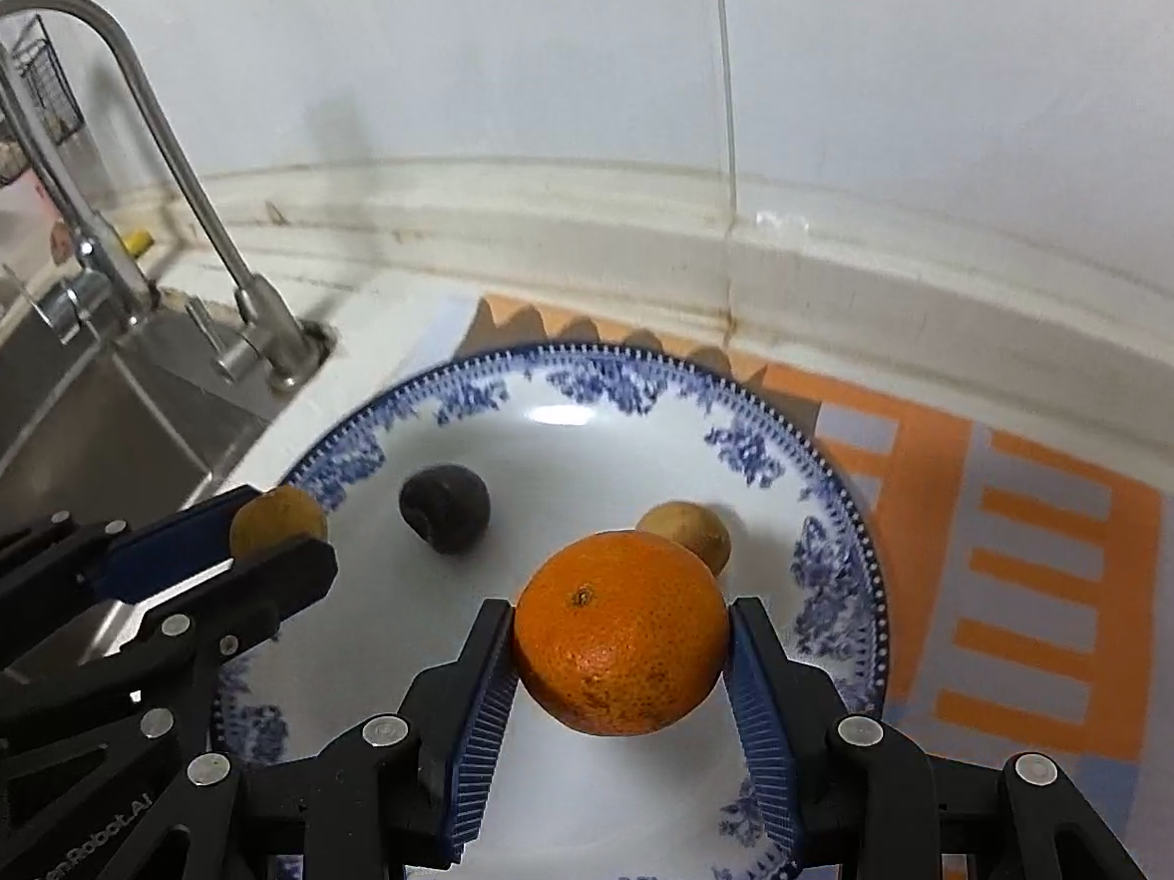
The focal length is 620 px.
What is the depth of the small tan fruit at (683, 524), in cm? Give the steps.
Physical size ~ 2.5 cm
Edge pixels: (654, 507), (730, 553)
Apparent size = sqrt((730 - 654)**2 + (553 - 507)**2) = 89 px
Depth = focal length * physical size / apparent size = 620 * 2.5 / 89 = 17.4 cm
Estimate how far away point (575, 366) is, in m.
0.232
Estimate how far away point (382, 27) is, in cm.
21.6
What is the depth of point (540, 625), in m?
0.106
